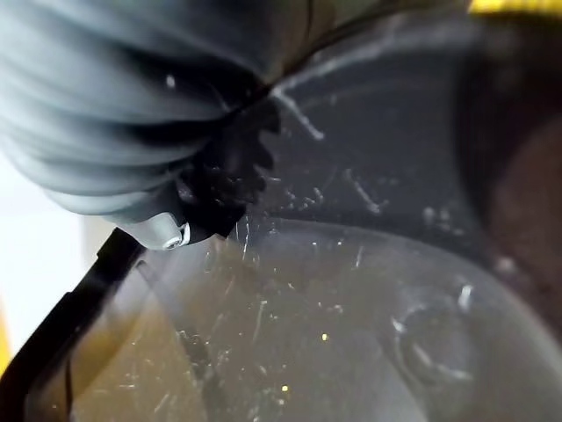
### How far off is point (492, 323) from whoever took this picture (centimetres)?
Looks like 6.4 centimetres.

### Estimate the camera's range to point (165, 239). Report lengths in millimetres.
Estimated at 88 millimetres.

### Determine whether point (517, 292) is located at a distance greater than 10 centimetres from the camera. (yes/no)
No.

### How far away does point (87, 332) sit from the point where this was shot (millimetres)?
It's about 132 millimetres away.

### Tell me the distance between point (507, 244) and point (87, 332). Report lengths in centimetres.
About 16.3 centimetres.

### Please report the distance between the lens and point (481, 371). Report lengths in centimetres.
It's roughly 6.1 centimetres from the lens.

